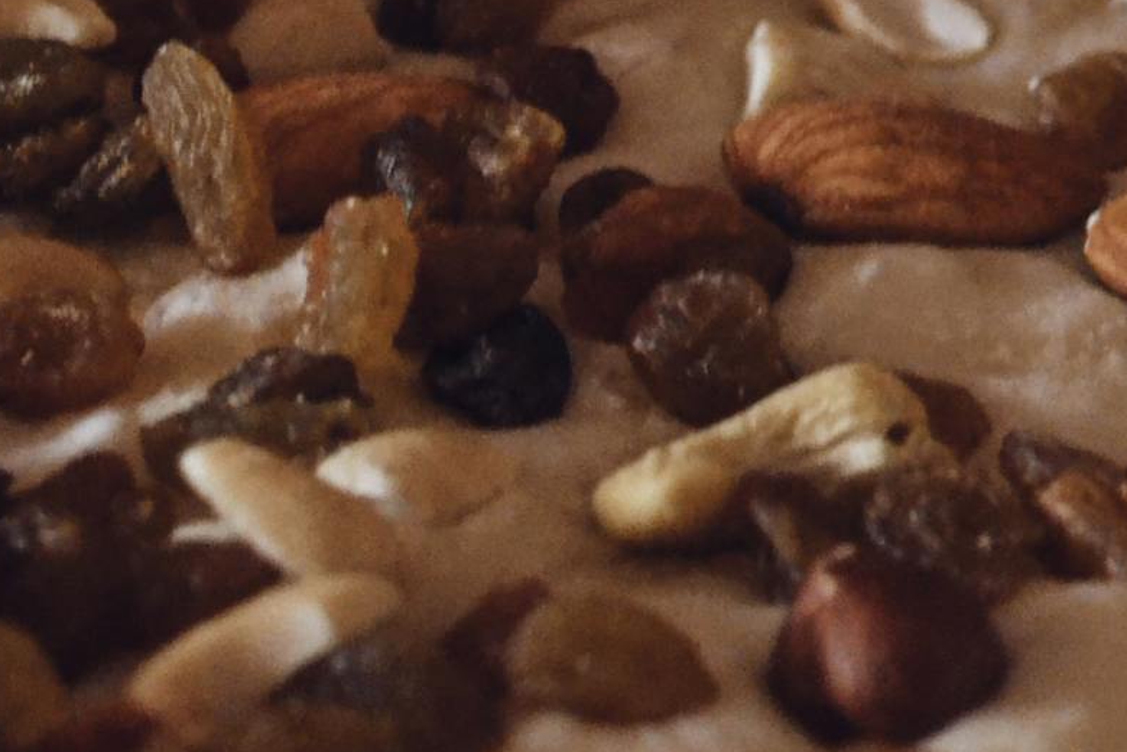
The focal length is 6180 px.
Prompt: In the real world, how long is the cashew nut located at x=765, y=444? Tell me briefly.
Response: That's around 2.1 cm.

Prompt: Looking at this photo, what's the depth of the cashew nut located at x=765, y=444? Tell me briefly.
Response: About 37.7 cm from the camera.

